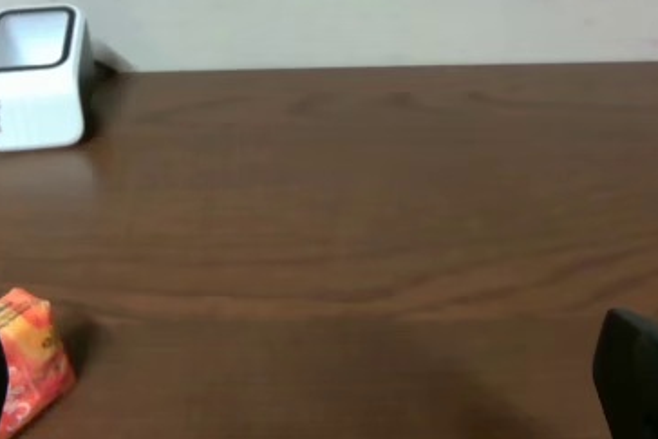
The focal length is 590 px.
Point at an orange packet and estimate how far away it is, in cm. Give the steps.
Position in the image: (18, 315)
Endpoints: (17, 287), (34, 416)
Size in the image = sqrt((34 - 17)**2 + (416 - 287)**2) = 130 px
Real size ~ 5.8 cm
Distance = focal length * real size / size in the image = 590 * 5.8 / 130 = 26.3 cm
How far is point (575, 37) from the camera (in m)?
0.569
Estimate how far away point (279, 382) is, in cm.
28.2
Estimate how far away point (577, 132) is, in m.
0.477
